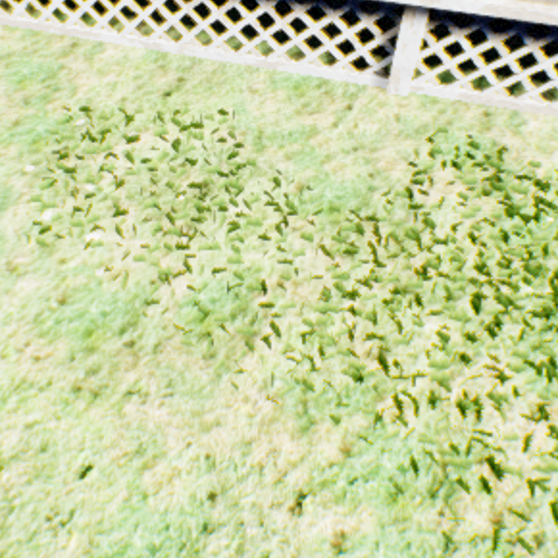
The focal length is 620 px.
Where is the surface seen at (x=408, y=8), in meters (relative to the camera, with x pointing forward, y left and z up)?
(4.81, -1.07, 2.24)

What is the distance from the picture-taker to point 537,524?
3562mm

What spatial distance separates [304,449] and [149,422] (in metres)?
0.89

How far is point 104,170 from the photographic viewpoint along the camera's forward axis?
4.77 m

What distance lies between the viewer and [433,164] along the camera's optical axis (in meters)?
4.97

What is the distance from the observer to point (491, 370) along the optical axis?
4030 millimetres

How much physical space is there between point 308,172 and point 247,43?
1580mm

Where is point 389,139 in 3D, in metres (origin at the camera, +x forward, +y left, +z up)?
(5.18, -0.94, 1.21)

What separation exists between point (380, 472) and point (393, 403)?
406 millimetres

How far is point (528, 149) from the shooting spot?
5200mm

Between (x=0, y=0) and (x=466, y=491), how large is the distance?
248 inches

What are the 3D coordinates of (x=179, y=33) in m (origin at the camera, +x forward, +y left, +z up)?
(5.94, 1.03, 2.53)

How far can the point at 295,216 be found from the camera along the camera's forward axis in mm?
4631

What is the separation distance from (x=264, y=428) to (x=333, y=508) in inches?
21.3

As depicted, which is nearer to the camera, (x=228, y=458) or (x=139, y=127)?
(x=228, y=458)

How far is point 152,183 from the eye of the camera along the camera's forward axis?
15.5 ft

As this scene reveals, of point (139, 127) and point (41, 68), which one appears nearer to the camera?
point (139, 127)

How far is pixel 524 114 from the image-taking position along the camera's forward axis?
17.9 ft

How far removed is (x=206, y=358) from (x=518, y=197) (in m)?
2.73

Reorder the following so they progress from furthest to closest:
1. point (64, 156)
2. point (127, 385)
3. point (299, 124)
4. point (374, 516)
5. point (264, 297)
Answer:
point (299, 124) → point (64, 156) → point (264, 297) → point (127, 385) → point (374, 516)

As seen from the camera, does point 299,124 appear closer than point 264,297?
No

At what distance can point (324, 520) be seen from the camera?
349cm

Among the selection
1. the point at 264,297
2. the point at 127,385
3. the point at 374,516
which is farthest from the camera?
the point at 264,297
